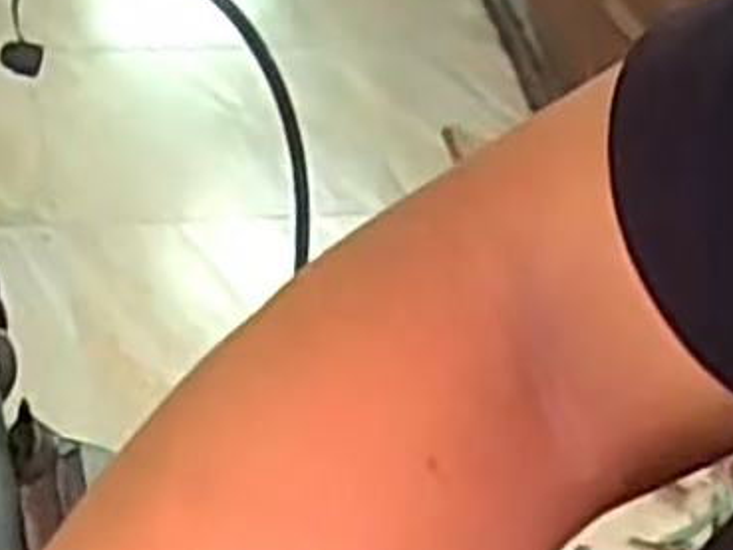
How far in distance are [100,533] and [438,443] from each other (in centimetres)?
7.0

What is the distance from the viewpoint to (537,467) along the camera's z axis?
30.4cm

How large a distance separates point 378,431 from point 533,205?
5.2 cm

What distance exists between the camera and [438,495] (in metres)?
0.288

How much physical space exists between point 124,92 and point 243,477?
2.697 meters

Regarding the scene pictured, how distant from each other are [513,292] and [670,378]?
36mm

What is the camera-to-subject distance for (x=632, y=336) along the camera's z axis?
0.981 ft

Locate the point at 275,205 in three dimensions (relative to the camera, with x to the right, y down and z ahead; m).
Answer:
(-0.171, -0.128, 2.708)

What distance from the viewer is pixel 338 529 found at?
278 millimetres

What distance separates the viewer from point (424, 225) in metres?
0.305

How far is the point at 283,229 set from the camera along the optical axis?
2.755 metres

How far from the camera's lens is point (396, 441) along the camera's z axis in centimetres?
28.3

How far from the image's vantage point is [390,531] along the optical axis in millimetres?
282

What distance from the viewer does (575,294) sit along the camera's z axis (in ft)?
0.966

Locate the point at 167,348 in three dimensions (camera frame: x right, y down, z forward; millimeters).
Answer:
(-315, 116, 2303)

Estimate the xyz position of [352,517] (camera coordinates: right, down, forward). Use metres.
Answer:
(-0.003, 0.045, 0.279)
